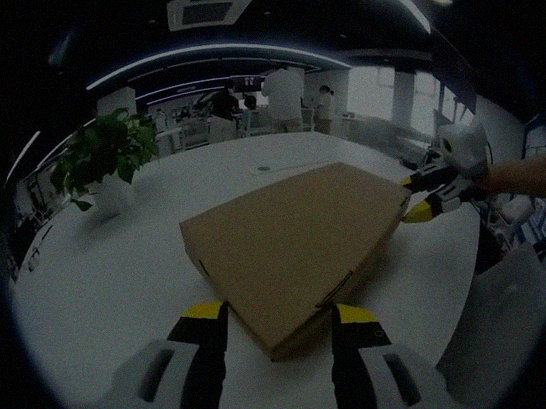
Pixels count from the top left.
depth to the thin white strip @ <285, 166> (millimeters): 553
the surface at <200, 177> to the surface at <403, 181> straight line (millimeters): 531
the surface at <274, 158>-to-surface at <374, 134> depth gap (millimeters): 2920
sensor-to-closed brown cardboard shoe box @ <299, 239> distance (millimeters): 146
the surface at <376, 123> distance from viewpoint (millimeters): 3429
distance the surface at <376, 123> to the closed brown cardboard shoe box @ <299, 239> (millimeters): 4666
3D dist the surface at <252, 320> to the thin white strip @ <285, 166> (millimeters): 518
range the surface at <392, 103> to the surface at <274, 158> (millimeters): 4471
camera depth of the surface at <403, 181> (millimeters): 257
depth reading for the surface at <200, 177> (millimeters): 505
